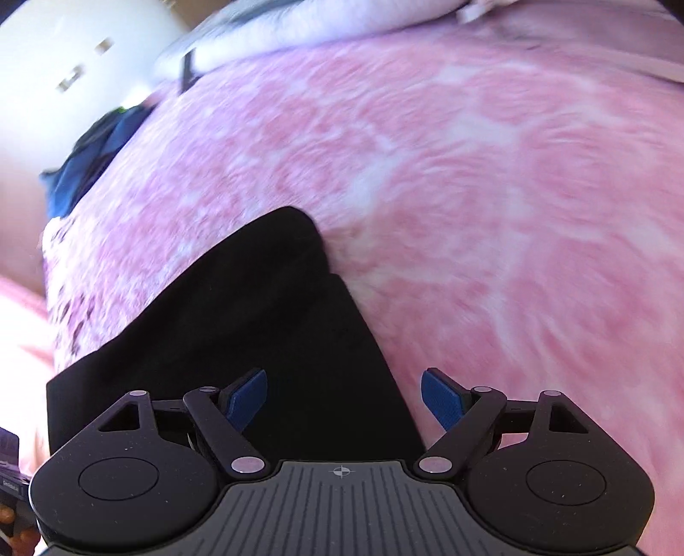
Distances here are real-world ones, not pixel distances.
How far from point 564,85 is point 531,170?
18.7cm

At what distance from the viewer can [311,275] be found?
0.773 feet

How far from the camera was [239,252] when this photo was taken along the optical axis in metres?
0.250

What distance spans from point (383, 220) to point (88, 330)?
438 mm

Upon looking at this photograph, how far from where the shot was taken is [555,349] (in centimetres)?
14.8

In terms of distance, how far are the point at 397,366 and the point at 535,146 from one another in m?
0.233

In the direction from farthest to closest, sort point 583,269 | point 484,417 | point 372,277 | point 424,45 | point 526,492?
1. point 424,45
2. point 372,277
3. point 583,269
4. point 484,417
5. point 526,492

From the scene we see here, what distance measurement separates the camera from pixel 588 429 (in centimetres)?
5.7

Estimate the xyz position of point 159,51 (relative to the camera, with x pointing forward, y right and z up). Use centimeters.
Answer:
(105.6, -86.4, 120.0)

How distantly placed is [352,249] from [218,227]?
16.8 cm

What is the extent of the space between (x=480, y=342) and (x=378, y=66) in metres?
0.422

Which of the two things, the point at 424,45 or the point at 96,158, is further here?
the point at 96,158

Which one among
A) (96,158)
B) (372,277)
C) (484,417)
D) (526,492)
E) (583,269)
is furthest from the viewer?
(96,158)

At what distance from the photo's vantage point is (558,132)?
0.725ft

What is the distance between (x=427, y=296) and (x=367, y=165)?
147 millimetres

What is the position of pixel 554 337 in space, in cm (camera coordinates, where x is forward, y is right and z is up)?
(15.1, 12.8, -2.5)

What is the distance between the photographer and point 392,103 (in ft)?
1.045

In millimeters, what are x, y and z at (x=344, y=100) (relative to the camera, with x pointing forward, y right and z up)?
(353, 14, 245)

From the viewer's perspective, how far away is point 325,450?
0.164 metres

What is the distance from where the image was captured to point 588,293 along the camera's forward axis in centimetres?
15.0

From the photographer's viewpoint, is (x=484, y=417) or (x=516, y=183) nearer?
(x=484, y=417)

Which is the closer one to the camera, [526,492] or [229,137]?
[526,492]

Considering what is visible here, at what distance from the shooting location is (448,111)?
0.285m
